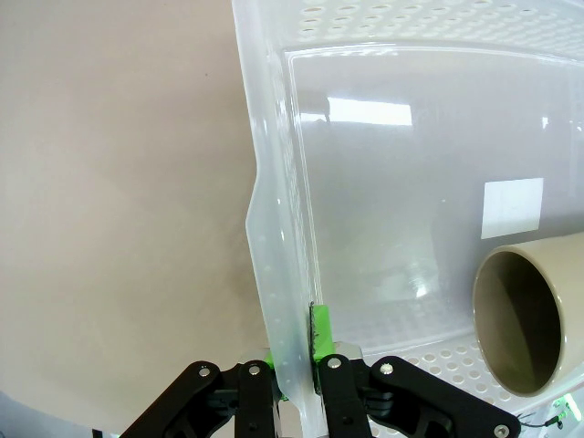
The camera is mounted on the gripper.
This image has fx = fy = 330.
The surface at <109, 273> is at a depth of 20.8 cm.
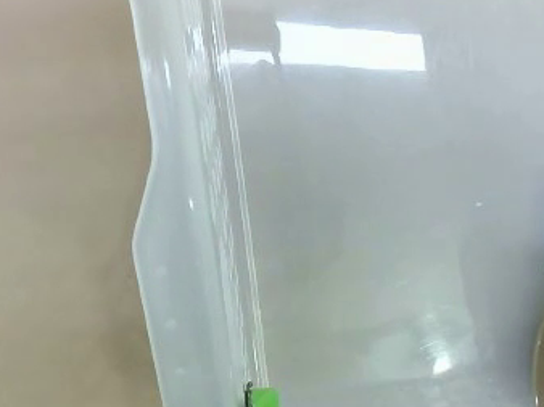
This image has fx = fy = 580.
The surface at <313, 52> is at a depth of 17.6 cm.
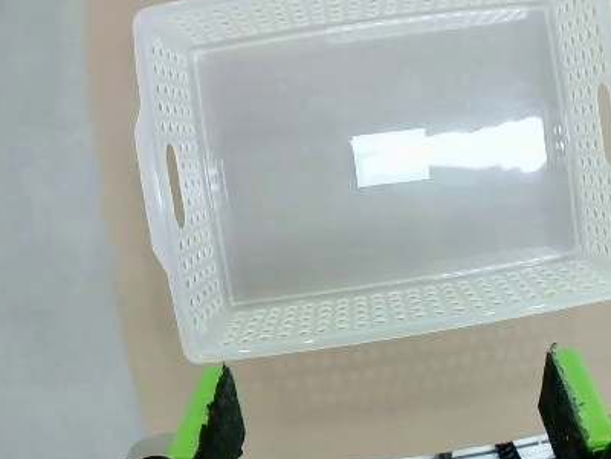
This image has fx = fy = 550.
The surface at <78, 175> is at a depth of 121.7 cm.
